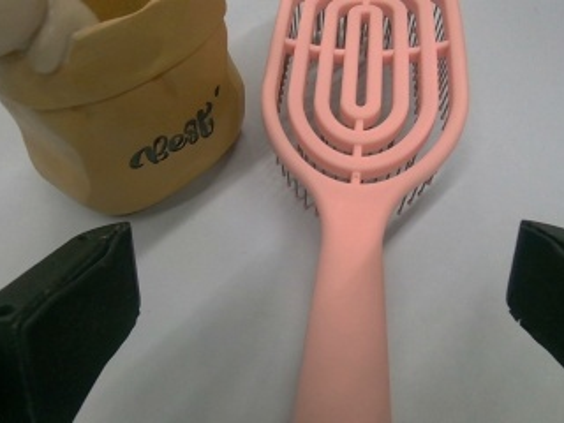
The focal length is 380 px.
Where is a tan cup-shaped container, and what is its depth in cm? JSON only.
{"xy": [129, 118], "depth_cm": 11.2}
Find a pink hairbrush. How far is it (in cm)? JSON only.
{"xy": [386, 122], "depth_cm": 13.5}
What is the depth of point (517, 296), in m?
0.089
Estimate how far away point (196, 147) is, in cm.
13.8
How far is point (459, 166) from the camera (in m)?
0.164
